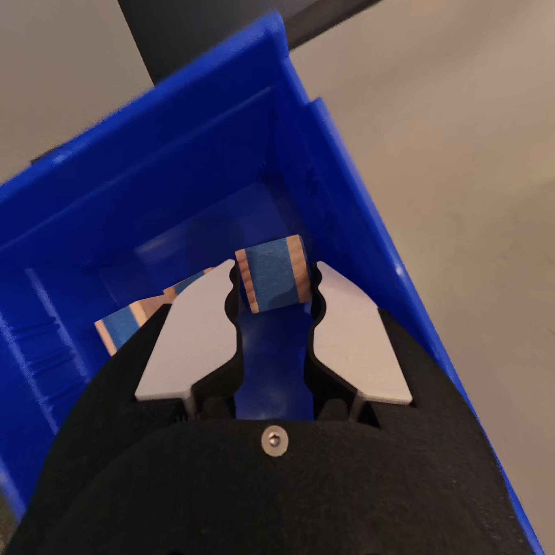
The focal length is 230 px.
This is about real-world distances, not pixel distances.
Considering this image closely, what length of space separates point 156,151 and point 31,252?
0.111 metres

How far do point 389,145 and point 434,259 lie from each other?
0.314 feet

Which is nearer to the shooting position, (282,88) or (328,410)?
(328,410)

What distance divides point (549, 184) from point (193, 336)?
0.861 feet

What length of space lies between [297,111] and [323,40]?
13.7 centimetres

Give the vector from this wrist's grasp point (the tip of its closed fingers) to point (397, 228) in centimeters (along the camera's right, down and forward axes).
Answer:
(9.6, -3.1, 4.1)

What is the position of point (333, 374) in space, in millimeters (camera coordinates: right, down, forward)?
(16, 28, 68)

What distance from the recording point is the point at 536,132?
170 millimetres

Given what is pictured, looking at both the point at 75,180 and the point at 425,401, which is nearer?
the point at 425,401

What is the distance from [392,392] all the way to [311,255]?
0.136m

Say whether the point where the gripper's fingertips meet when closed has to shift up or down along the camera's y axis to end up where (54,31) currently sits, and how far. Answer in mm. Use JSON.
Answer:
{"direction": "up", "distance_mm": 204}

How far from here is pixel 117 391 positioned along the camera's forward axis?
0.062 metres

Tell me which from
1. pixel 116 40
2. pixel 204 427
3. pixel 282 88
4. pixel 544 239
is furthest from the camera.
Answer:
pixel 116 40

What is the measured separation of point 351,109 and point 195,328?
0.655 feet

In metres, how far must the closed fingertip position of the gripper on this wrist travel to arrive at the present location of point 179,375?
0.090

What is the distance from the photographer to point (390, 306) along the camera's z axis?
0.106 meters

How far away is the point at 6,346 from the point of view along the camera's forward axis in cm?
13.4

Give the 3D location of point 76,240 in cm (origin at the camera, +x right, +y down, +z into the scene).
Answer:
(-13.6, -2.5, 15.8)

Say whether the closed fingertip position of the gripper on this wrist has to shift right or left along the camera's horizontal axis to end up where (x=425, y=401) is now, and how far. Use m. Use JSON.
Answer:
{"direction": "right", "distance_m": 0.040}

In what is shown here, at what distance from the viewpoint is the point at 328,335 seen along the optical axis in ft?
0.263

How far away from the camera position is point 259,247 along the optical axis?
0.140 meters

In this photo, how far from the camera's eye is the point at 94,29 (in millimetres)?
198

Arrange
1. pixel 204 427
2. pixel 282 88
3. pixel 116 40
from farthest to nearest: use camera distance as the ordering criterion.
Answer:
pixel 116 40 → pixel 282 88 → pixel 204 427

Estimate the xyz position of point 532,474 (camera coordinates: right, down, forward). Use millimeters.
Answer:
(204, 158, 186)

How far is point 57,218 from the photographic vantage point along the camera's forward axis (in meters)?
0.131

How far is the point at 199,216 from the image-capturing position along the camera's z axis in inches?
7.79
